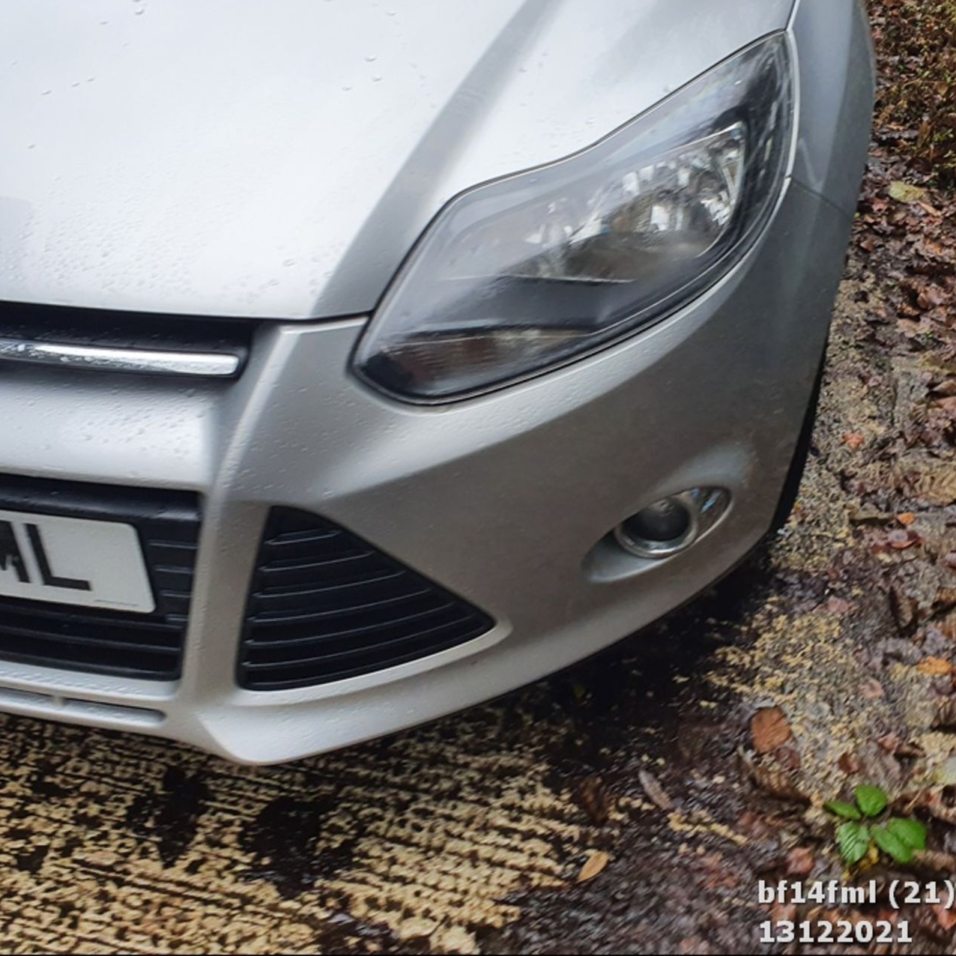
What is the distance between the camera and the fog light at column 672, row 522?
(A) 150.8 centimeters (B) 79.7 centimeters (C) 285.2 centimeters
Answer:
A
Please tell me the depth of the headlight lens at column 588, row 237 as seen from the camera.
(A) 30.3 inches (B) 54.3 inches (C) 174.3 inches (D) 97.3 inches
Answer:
B
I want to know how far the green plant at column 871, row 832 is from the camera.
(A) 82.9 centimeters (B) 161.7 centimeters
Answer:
B
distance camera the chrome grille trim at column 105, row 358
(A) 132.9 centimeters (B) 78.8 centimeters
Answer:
A
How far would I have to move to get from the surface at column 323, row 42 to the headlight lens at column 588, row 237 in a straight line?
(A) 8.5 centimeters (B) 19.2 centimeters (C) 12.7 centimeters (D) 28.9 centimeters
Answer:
D
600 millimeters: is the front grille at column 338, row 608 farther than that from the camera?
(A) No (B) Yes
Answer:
B
